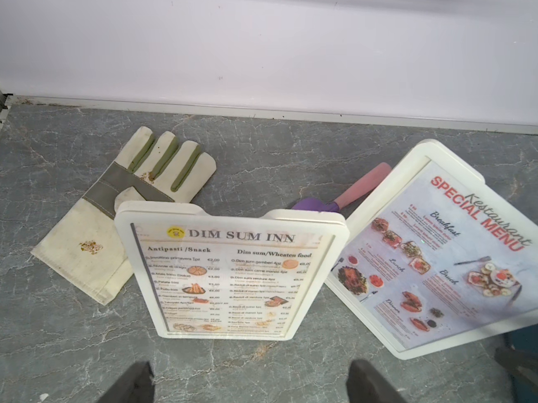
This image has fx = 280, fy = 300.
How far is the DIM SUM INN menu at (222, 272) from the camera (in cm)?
24.2
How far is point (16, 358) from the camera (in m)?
0.33
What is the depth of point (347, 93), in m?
0.50
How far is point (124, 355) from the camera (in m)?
0.34
